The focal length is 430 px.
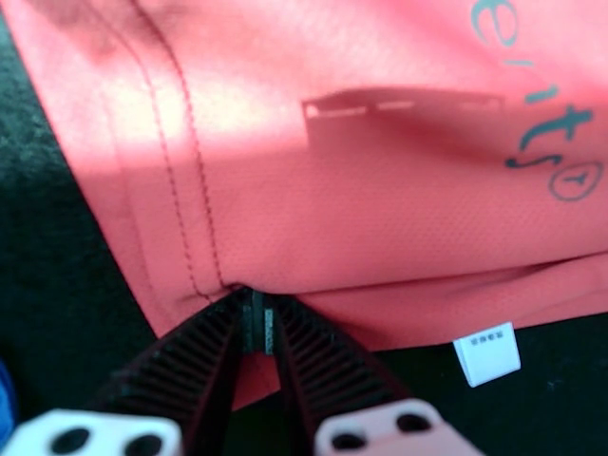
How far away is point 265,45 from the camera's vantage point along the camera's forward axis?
0.327 ft

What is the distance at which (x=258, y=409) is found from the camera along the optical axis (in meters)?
0.15

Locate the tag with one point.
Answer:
[487, 354]

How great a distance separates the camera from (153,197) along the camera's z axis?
108 mm

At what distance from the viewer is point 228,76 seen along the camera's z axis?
0.334 feet

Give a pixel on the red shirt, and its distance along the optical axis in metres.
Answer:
(361, 190), 0.111 metres

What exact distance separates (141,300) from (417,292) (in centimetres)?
8.0

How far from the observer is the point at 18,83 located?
0.10 meters

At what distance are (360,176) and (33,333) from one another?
103mm

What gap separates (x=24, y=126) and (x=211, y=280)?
5.8cm

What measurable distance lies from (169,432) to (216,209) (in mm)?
55

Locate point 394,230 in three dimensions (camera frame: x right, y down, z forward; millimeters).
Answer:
(27, 2, 115)

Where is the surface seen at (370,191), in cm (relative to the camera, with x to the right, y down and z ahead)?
(2.0, -0.8, 11.1)

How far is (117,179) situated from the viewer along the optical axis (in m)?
0.11

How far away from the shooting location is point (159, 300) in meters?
0.12

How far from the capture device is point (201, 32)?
9.8 centimetres
